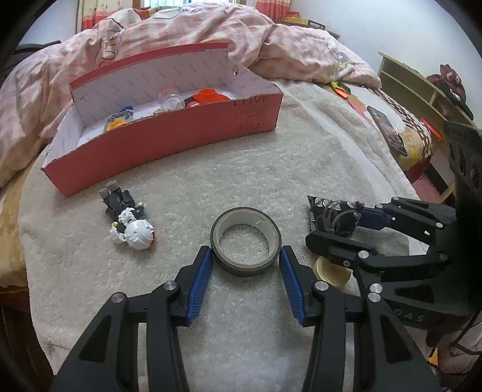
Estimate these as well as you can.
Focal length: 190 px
Estimate the distance between the camera and the black tape roll. Measure in inches.
=> It's 5.5 in away.
open gripper how much for the black tape roll? Measure in inches.
=> My estimate is 1.9 in.
Estimate the real-world distance between the phone @ (x=395, y=143) and the black tape roll @ (x=241, y=215). Measure in inches.
=> The distance is about 17.0 in.
